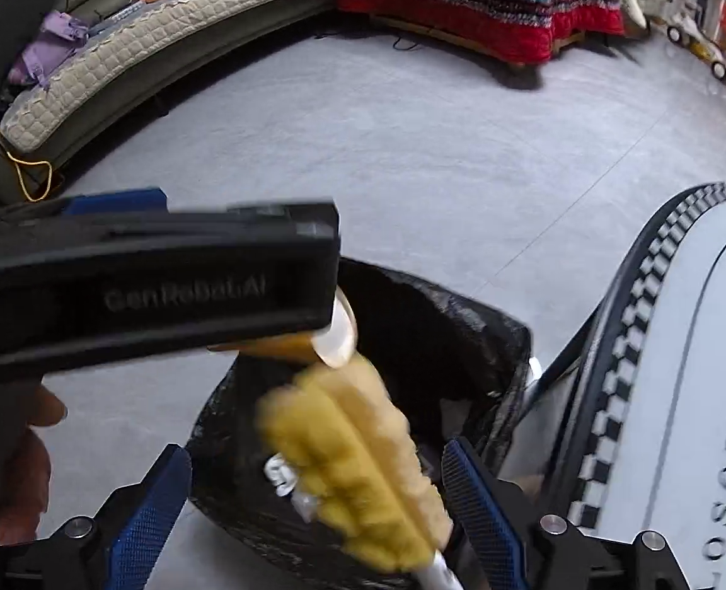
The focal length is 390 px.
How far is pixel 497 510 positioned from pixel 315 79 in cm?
138.3

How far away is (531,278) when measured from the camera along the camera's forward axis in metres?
0.708

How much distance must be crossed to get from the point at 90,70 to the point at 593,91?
1.677 meters

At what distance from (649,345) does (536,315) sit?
1.633ft

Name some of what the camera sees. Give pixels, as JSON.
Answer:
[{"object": "fluffy yellow duster", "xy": [355, 464]}]

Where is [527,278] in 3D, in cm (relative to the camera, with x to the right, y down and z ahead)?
(32.1, -3.8, 70.8)

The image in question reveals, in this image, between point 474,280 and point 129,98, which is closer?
point 474,280

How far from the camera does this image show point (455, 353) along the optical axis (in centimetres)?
41.2

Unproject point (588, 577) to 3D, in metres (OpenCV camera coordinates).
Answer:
(0.049, 0.054, 0.054)

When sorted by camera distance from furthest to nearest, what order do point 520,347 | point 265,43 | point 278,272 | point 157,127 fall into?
point 265,43 → point 157,127 → point 520,347 → point 278,272

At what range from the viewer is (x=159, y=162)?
1.088 metres

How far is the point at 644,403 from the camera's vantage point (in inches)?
6.85

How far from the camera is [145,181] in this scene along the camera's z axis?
1.047 m

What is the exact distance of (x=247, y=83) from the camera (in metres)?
1.265

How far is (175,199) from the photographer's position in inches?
37.99

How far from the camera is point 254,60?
1382 millimetres

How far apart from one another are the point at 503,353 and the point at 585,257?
19.01 inches

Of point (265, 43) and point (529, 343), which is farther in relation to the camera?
point (265, 43)
